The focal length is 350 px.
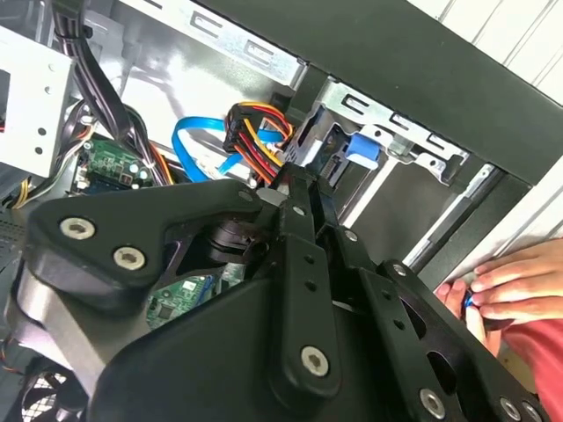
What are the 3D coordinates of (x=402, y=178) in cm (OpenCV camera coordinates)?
(9.5, -2.4, 27.0)

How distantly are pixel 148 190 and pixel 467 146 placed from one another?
144mm

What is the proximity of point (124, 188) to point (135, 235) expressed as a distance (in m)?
0.28

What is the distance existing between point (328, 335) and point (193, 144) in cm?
29.4

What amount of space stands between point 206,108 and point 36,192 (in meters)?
0.18

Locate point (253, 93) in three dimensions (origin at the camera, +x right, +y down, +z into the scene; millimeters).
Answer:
(-23, -104, 313)

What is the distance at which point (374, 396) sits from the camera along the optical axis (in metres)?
0.07

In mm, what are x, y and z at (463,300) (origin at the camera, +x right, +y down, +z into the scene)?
(229, 114, 434)

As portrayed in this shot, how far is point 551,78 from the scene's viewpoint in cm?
32.6

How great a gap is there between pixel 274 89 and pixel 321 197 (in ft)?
0.63

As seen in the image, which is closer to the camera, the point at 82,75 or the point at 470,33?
the point at 82,75

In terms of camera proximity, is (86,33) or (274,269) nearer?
(274,269)

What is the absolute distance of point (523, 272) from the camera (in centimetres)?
39.2

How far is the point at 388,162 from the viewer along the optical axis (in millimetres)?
185

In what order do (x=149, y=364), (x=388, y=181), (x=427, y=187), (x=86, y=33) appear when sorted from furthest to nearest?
(x=388, y=181), (x=427, y=187), (x=86, y=33), (x=149, y=364)

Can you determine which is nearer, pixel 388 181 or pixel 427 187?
pixel 427 187

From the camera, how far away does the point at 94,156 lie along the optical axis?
317mm

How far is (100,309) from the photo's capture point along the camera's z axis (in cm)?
6.7

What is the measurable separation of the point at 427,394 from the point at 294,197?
0.08m

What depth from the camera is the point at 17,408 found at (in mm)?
318

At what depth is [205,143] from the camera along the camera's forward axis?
0.34 meters

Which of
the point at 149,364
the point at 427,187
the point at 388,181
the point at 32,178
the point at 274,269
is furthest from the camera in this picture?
the point at 32,178

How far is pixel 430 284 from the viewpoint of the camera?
8.08 inches
